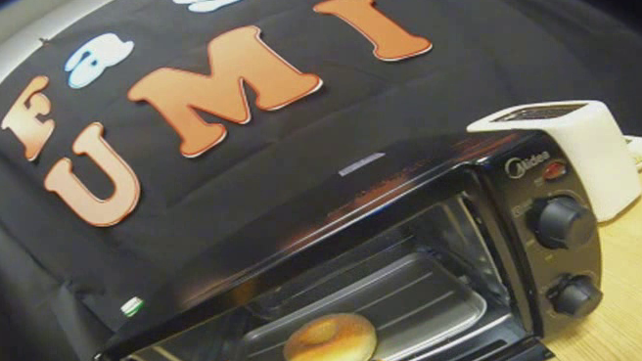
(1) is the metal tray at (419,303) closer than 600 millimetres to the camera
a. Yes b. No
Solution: a.
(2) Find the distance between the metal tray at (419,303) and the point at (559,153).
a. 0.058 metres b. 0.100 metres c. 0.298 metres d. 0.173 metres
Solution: d.
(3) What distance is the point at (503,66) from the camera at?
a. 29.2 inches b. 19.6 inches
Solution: a.
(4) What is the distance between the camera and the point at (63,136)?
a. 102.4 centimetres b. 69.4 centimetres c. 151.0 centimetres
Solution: b.
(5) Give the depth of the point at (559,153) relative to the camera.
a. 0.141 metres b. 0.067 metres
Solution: a.
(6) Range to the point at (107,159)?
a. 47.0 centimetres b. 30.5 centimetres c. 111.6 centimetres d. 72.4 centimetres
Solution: d.
